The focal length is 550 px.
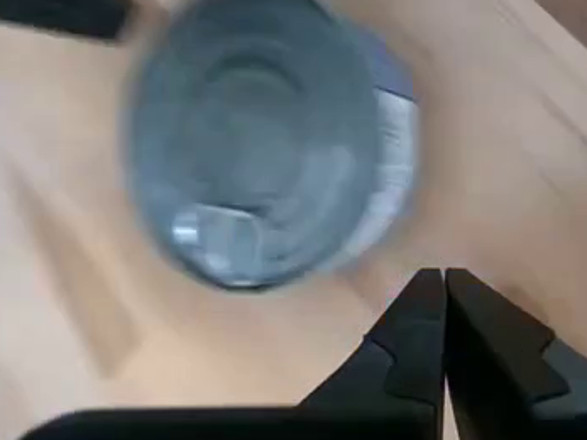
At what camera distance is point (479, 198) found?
0.151m

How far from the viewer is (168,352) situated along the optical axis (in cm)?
22.3

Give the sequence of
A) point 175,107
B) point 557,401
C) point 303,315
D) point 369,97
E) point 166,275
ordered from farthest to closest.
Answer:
point 166,275, point 303,315, point 175,107, point 369,97, point 557,401

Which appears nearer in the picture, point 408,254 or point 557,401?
point 557,401

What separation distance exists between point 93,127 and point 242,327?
0.341 feet

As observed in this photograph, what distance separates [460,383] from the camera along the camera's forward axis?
0.276 feet

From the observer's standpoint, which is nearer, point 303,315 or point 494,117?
point 494,117

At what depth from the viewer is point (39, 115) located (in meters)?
0.256

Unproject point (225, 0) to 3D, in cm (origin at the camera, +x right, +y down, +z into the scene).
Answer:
(-1.7, -5.7, 14.5)

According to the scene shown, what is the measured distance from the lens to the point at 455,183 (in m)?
0.154

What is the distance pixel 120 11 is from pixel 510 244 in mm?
117

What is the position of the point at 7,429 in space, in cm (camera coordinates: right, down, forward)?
(-12.8, 9.6, 28.3)

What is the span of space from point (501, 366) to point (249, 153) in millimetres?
96

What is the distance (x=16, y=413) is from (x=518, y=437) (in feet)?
0.896

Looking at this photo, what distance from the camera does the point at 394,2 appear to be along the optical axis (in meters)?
0.161

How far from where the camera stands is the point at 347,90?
0.132 metres

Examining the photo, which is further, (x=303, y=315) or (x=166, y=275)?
(x=166, y=275)

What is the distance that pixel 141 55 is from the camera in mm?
220

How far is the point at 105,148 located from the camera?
0.771ft

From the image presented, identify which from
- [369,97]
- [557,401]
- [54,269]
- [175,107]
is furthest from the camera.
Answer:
[54,269]

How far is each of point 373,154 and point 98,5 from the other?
0.241ft

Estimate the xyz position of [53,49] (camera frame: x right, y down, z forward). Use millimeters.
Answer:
(-99, -72, 249)
